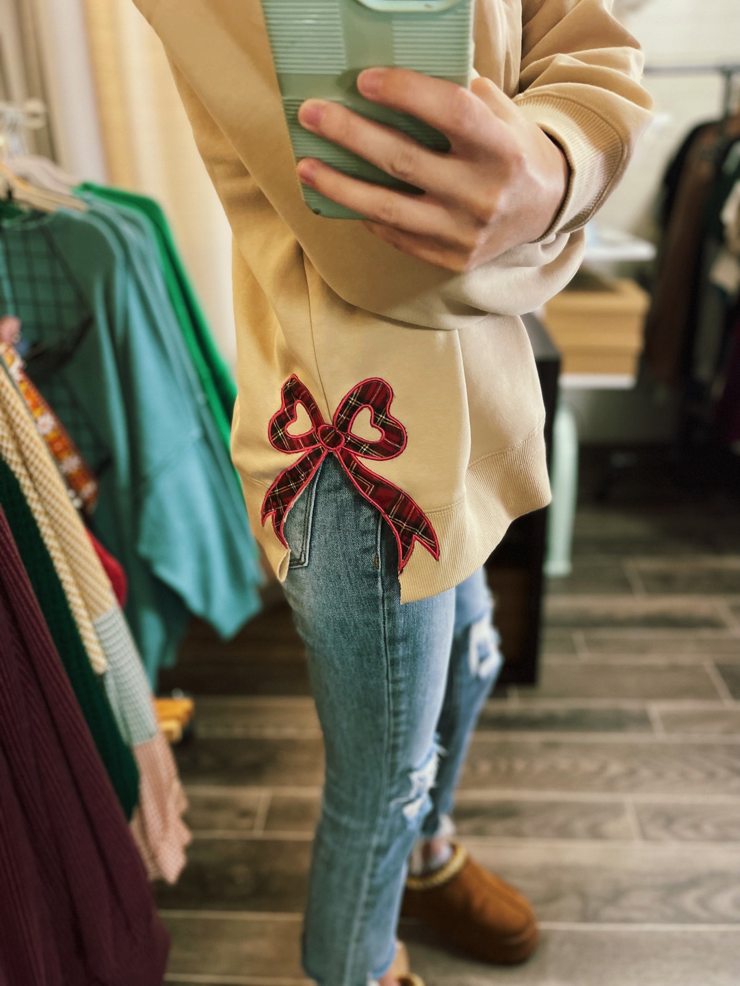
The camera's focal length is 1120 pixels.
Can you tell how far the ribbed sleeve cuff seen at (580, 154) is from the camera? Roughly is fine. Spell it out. Eighty-two centimetres
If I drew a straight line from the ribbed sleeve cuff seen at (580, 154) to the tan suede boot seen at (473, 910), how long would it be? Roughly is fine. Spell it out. Ninety-five centimetres
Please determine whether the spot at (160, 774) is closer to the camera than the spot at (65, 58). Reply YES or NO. YES
